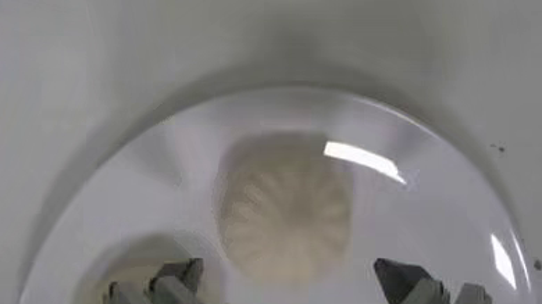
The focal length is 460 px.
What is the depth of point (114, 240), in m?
0.26
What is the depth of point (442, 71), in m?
0.30
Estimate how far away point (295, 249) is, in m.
0.29
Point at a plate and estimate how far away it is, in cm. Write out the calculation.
Pixel: (428, 214)
Endpoints: (39, 250), (520, 249)
Size in pixels = sqrt((520 - 39)^2 + (250 - 249)^2) = 481 px
Physical size ≈ 29.6 cm
Depth = focal length * physical size / size in pixels = 460 * 29.6 / 481 = 28.3 cm
